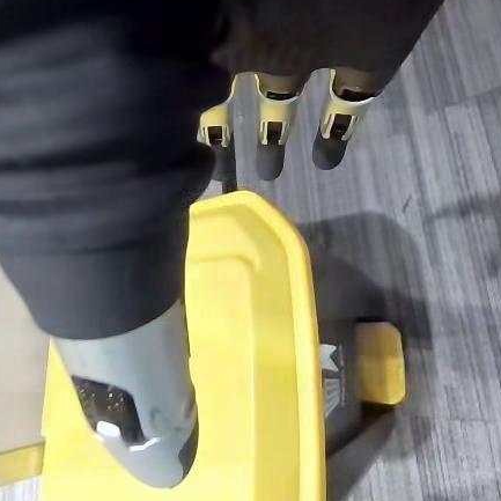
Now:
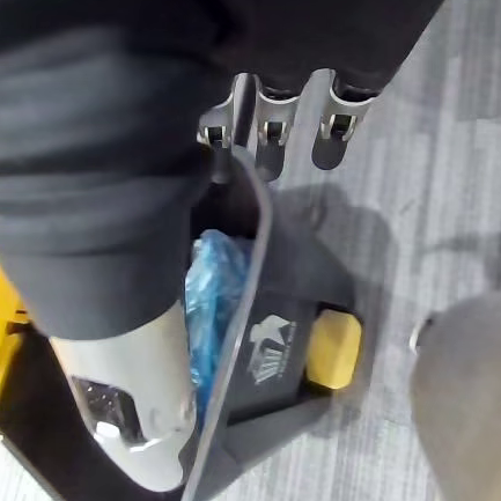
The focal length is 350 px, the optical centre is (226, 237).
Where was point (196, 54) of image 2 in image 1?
on the gripper
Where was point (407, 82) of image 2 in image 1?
hidden
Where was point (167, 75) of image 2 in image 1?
on the gripper
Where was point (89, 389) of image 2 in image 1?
on the gripper
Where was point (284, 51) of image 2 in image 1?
on the gripper
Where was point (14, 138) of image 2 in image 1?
on the gripper
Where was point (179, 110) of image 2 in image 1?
on the gripper
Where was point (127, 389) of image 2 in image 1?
on the gripper
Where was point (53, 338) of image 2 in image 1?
on the gripper
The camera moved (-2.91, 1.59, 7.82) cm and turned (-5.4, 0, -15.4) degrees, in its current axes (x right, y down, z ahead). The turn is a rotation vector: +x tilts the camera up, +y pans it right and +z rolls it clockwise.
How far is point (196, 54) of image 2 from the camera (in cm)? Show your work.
In image 1: it moves with the camera, so can't triangulate
Estimated depth ≈ 4.8 cm
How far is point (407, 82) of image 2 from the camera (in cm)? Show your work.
In image 1: hidden, so can't triangulate
Estimated depth ≈ 61.2 cm
